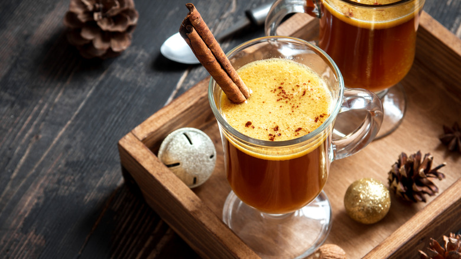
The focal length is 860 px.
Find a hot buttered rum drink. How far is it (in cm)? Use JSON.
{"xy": [278, 121], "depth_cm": 50.6}
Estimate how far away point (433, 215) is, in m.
0.54
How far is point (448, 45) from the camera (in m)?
0.61
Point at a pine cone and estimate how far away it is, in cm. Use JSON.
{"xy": [414, 177], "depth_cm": 56.8}
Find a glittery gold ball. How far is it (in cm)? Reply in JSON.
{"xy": [367, 200], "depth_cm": 55.5}
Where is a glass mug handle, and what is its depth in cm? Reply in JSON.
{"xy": [364, 127], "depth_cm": 53.4}
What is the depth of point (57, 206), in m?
0.63
